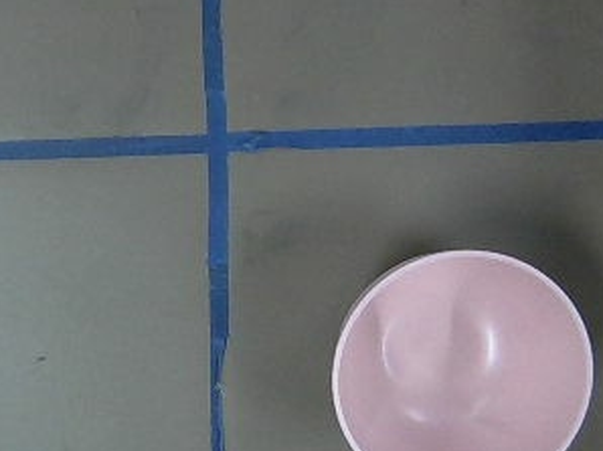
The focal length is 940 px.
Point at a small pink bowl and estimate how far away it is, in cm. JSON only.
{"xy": [464, 354], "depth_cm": 48.4}
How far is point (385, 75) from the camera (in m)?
0.47
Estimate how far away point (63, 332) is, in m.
0.49
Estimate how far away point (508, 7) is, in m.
0.47
